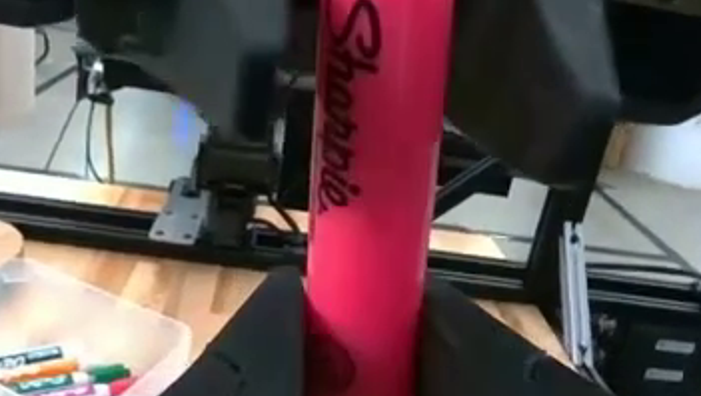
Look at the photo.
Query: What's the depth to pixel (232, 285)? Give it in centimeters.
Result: roughly 66.4 cm
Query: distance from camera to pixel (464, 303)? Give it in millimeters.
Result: roughly 93 mm
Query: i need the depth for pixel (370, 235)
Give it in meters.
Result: roughly 0.083 m
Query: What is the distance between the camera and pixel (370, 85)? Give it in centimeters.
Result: roughly 7.9 cm
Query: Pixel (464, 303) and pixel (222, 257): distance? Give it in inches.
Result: roughly 24.5 in
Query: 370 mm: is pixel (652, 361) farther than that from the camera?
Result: yes
